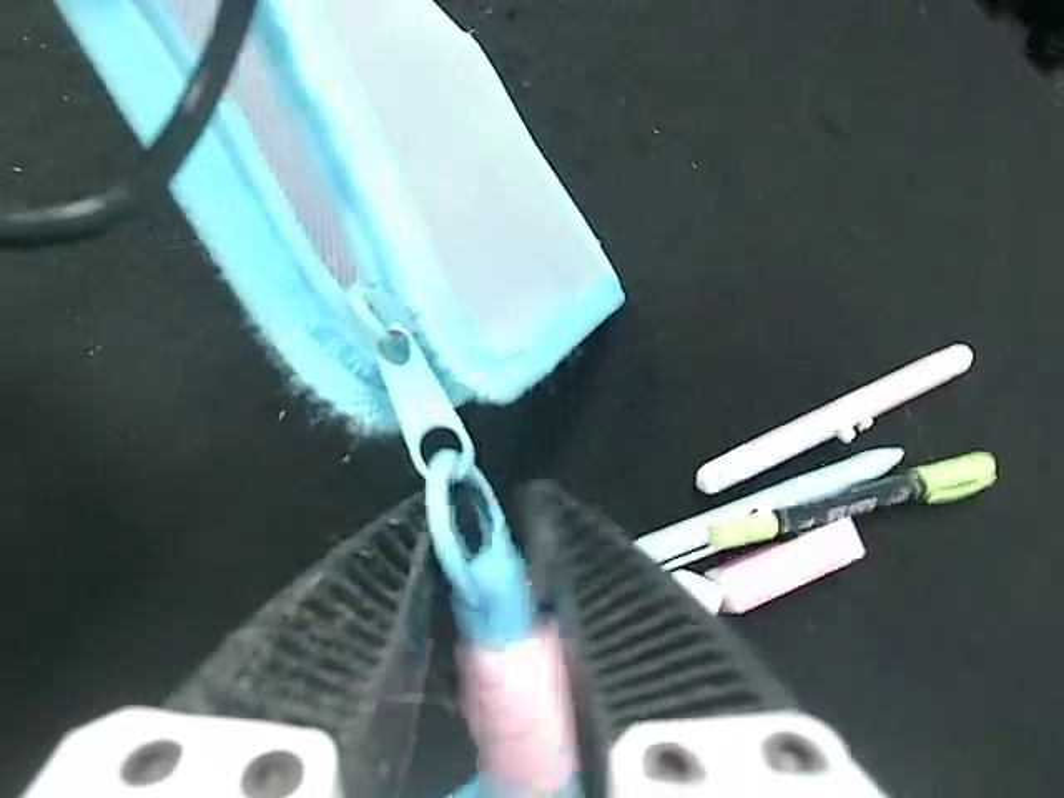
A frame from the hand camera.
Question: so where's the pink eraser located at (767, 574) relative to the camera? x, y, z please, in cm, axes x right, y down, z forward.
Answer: [8.0, 6.4, 27.5]

